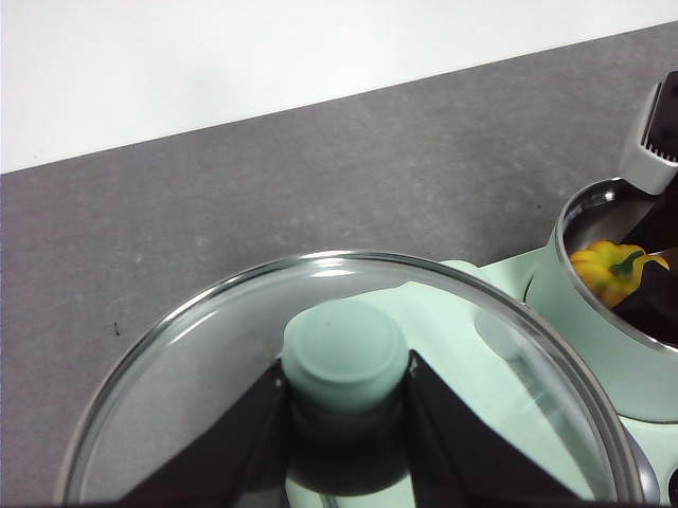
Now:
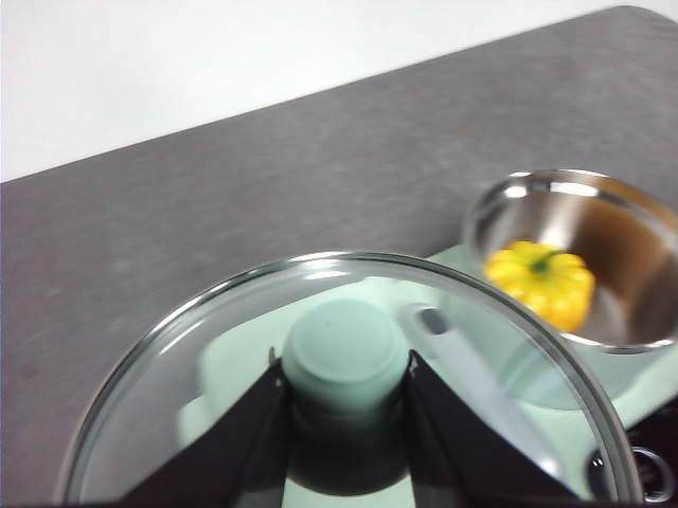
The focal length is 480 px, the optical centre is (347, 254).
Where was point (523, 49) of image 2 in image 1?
[602, 56]
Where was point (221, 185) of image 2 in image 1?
[295, 172]
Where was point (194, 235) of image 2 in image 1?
[268, 218]
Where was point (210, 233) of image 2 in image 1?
[283, 217]
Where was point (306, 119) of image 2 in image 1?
[378, 112]
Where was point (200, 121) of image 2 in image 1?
[276, 108]
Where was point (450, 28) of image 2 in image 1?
[529, 30]
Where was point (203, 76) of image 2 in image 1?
[285, 64]
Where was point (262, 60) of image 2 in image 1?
[341, 52]
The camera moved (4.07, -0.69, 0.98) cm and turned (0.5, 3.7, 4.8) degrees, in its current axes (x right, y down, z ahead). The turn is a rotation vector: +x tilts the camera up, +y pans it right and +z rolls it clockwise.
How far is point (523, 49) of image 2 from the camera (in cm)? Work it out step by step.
Same point in image 1: (602, 56)
Lens distortion: small
Without the rotation = (602, 56) rotated by (-0.5, -3.7, -4.8) degrees = (546, 48)
Parallax in x = 546 - 523 = 23 px
Pixels from centre = 546 - 347 = 199 px
Depth = (focal length * move right - pixels from centre * move ahead) / parallax = (480 * 4.07 - 199 * 0.98) / 23 = (1953.6 - 195.02) / 23 = 1758.58 / 23 = 76.5 cm
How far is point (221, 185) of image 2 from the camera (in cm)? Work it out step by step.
Same point in image 1: (295, 172)
Lens distortion: small
Without the rotation = (295, 172) rotated by (-0.5, -3.7, -4.8) degrees = (257, 182)
Parallax in x = 257 - 221 = 36 px
Pixels from centre = 257 - 347 = -90 px
Depth = (focal length * move right - pixels from centre * move ahead) / parallax = (480 * 4.07 - (-90) * 0.98) / 36 = (1953.6 - (-88.2)) / 36 = 2041.8 / 36 = 56.7 cm
